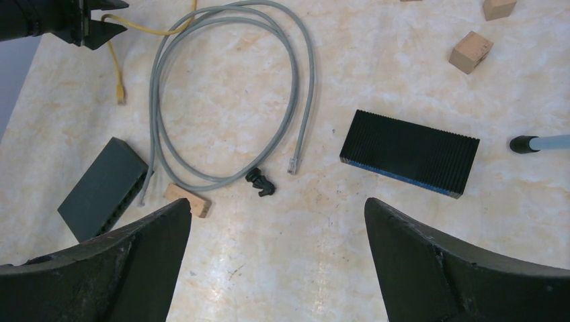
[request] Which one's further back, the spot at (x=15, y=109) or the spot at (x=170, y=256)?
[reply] spot at (x=15, y=109)
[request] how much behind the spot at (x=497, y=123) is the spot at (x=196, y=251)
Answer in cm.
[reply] 8.1
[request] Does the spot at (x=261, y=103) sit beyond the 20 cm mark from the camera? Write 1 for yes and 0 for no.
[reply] 1
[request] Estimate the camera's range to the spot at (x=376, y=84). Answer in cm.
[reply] 39.4
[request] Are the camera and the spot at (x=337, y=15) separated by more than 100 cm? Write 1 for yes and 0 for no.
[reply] 0
